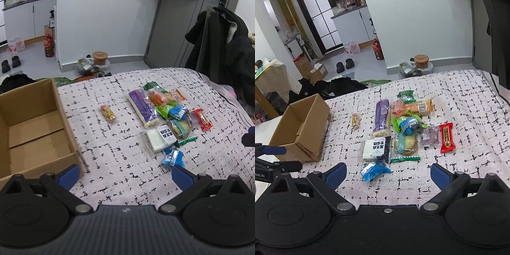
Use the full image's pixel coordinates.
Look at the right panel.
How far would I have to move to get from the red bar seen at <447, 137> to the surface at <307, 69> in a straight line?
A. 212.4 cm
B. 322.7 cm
A.
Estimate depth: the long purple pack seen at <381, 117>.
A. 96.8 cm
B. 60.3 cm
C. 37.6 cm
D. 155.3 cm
C.
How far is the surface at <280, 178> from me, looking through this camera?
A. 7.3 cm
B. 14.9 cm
A.
